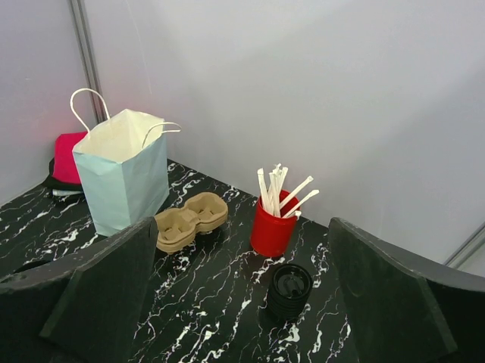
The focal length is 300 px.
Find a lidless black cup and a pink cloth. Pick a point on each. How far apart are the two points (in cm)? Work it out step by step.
Lidless black cup: pixel (292, 283), depth ≈ 66.2 cm
Pink cloth: pixel (64, 173), depth ≈ 87.5 cm
Gap in the image plane ≈ 69.0 cm
Depth gap = 87.5 - 66.2 = 21.3 cm
Straight-line distance = sqrt(gap in the image plane^2 + depth gap^2) = sqrt(69.0^2 + 21.3^2) = 72.2 cm
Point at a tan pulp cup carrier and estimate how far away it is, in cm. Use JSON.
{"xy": [202, 213], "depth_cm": 84.3}
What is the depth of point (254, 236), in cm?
80.1
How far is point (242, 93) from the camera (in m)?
0.778
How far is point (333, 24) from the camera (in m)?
0.597
